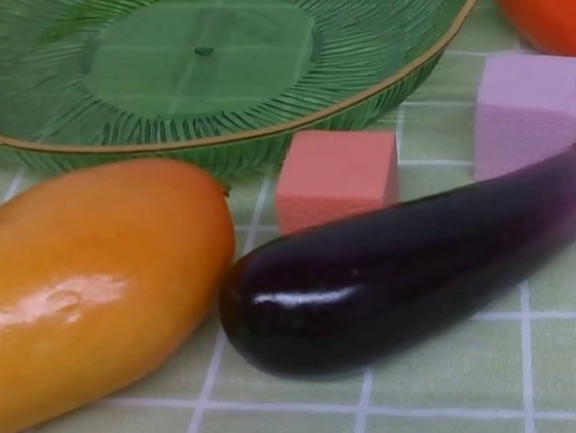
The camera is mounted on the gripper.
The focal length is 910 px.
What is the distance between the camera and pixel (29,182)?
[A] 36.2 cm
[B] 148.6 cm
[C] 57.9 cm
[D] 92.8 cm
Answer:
[A] 36.2 cm
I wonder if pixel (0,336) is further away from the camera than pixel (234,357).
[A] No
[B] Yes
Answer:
[A] No
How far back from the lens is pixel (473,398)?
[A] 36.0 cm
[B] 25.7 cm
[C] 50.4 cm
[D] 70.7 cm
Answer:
[B] 25.7 cm
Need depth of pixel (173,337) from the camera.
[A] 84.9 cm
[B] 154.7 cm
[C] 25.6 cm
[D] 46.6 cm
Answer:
[C] 25.6 cm
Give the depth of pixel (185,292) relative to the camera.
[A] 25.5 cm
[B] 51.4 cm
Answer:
[A] 25.5 cm
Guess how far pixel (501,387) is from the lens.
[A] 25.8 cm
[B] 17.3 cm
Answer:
[A] 25.8 cm
